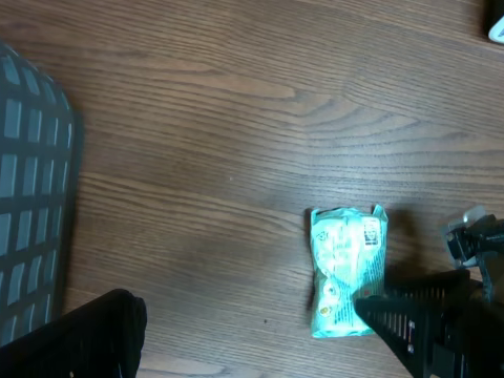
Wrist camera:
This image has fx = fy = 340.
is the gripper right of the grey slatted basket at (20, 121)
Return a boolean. true
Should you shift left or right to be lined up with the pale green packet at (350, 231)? right
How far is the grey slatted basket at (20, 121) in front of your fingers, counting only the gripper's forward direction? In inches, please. 5.5 in
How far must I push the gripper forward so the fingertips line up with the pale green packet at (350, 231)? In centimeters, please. 20.0 cm
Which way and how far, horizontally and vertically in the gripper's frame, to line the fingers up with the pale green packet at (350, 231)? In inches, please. 1.9 in right and 4.1 in down
